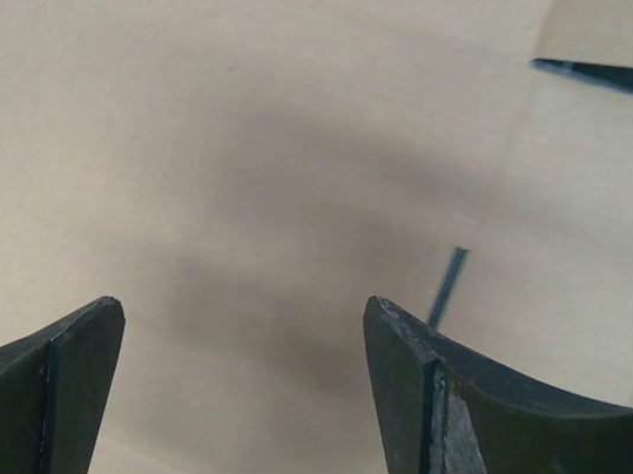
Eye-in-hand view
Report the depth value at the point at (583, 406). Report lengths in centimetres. 7.3 centimetres
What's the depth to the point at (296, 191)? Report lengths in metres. 0.179 metres
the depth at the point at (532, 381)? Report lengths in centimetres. 8.7 centimetres
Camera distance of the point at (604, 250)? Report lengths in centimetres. 16.9 centimetres
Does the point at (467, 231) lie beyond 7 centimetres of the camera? Yes
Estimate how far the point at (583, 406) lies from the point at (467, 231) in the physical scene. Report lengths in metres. 0.105 metres
